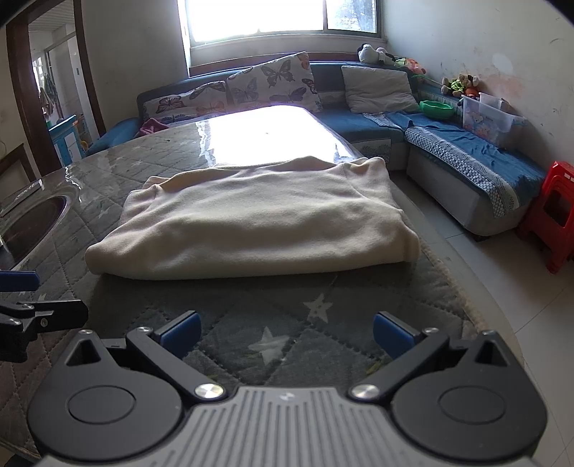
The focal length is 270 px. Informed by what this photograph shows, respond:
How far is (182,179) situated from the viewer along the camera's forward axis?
0.26 m

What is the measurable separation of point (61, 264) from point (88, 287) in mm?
78

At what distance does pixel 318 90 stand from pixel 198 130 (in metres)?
1.59

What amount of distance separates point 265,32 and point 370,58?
1.09 metres

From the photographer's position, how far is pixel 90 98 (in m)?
1.40

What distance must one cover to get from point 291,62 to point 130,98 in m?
1.22

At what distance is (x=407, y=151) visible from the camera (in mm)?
1413

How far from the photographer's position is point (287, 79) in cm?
154.8

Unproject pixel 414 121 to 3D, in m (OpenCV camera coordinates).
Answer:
(0.781, -0.798, 1.393)

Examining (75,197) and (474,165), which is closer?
(75,197)

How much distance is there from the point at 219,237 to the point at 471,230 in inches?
51.38

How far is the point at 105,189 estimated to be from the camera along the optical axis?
0.32 meters

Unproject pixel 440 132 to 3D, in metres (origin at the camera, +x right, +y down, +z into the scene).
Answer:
(0.884, -0.687, 1.261)

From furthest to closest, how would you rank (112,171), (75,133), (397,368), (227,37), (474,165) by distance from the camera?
(75,133)
(227,37)
(474,165)
(112,171)
(397,368)

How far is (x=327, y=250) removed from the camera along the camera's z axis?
0.560 feet

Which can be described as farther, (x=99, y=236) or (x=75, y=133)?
(x=75, y=133)

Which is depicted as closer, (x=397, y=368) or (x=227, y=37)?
(x=397, y=368)

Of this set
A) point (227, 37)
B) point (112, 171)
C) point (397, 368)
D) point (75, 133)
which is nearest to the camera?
point (397, 368)

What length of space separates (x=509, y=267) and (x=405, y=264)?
1.23 m

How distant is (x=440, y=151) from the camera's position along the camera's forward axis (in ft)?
3.72

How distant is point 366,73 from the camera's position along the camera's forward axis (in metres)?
1.60

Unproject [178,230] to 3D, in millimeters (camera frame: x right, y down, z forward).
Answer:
(-84, -15, 193)

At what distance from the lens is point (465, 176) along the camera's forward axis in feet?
3.28
